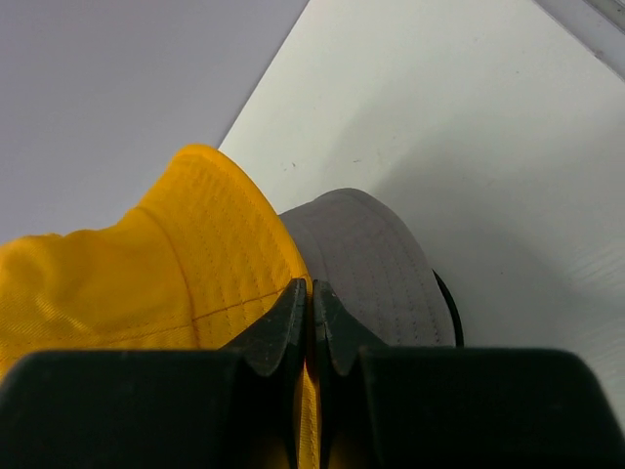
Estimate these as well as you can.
I'm wondering how far the point at 48,29 is from the point at 268,226. Report lengths in cm. Leave out the unit.
44.6
Nearer to camera: the point at 48,29, or the point at 281,263?
point at 281,263
What is the Euclidean distance between the point at 624,332 and the point at 281,263? Report lengths in cm. Leave out the unit.
18.6
the depth at the point at 126,299? Report lengths in cm. Leave out the unit.
14.4
Where along the depth axis is the point at 526,44, counting from the camera? Report lengths in cm. Leave out the unit.
25.7
Given 8.6 cm, is the point at 624,332 nearer the camera than that?
no
Estimate the distance from the camera to the point at 31,130. Report lengths in cm. Leave out the unit.
52.2
